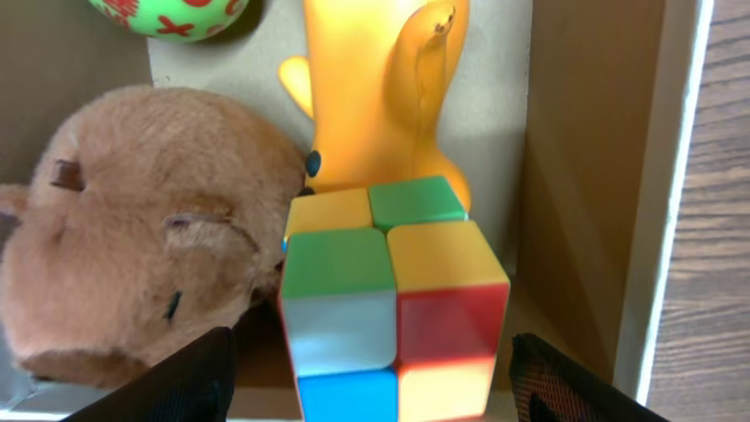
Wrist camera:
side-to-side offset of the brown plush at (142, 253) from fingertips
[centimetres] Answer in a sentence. I need to move sideways to line up with the brown plush at (142, 253), and the move is 6.0 centimetres left.
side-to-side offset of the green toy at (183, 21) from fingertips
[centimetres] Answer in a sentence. I need to move sideways to line up with the green toy at (183, 21), and the move is 6.9 centimetres left.
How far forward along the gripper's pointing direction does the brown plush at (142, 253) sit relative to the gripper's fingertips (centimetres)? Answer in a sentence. Measured along the approach axis, the fingertips are short of the brown plush at (142, 253) by 1.2 centimetres.
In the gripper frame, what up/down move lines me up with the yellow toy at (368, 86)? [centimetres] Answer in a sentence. For the arm to point straight at the yellow toy at (368, 86), its up/down shift in the gripper frame is 5.5 centimetres up.
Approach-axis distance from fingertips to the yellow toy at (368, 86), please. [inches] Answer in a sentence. Measured along the approach axis, the fingertips are short of the yellow toy at (368, 86) by 2.2 inches.
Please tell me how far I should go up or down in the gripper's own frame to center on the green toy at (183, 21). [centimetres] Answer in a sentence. For the arm to point straight at the green toy at (183, 21), its up/down shift in the tool frame is 7.4 centimetres up.
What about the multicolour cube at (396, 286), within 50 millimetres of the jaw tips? yes
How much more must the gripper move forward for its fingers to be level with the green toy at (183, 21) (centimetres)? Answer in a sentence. The approach-axis offset between the TCP and the green toy at (183, 21) is 8.1 centimetres.
